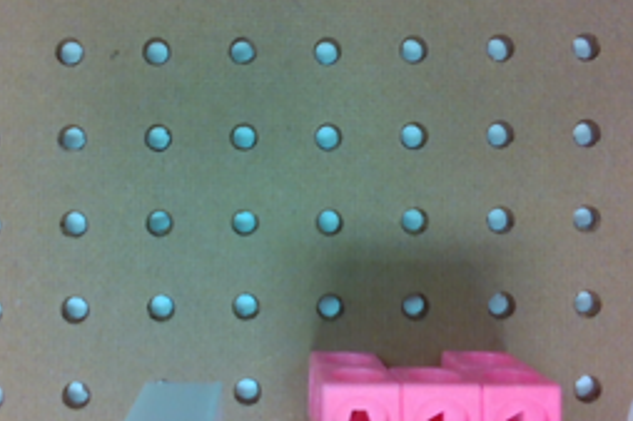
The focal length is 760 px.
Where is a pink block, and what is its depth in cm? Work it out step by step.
Pixel: (439, 402)
Edge pixels: (402, 417), (479, 417)
Size in pixels = 479 - 402 = 77 px
Actual size ≈ 1.8 cm
Distance from the camera = focal length · actual size / size in pixels = 760 · 1.8 / 77 = 17.8 cm
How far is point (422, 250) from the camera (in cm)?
22.4
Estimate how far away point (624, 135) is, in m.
0.225
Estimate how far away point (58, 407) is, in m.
0.222
